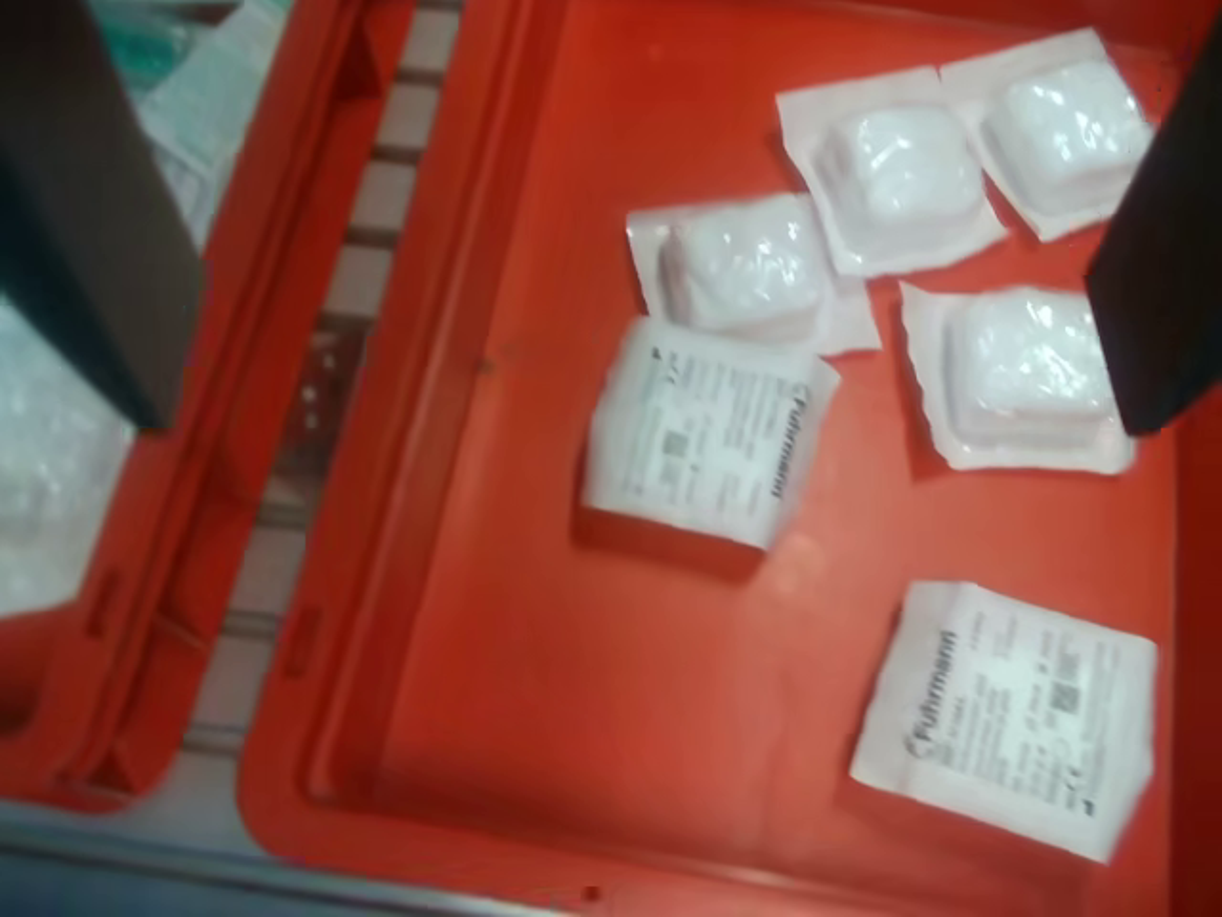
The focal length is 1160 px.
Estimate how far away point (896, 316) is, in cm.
44.2
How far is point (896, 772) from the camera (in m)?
0.360
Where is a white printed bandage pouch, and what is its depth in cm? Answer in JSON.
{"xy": [1012, 707], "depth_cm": 36.2}
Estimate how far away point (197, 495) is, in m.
0.358
